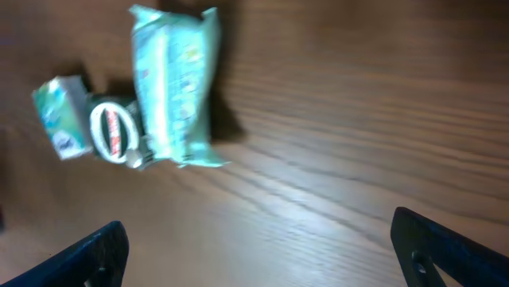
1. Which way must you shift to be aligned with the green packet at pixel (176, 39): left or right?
Should be left.
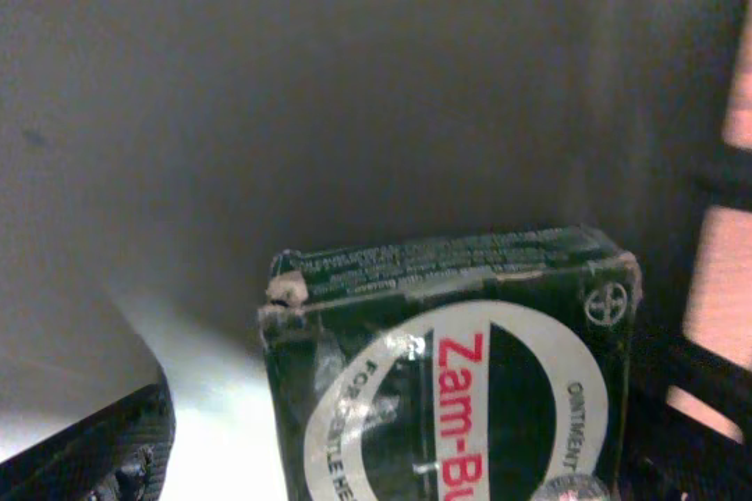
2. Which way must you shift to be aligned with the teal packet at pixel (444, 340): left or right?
Should be right.
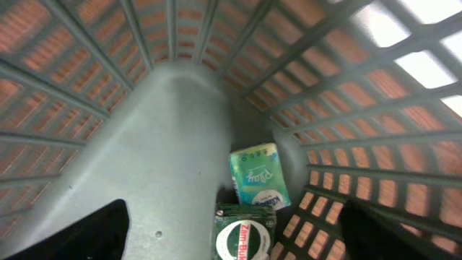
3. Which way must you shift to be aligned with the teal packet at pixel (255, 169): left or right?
Should be right.
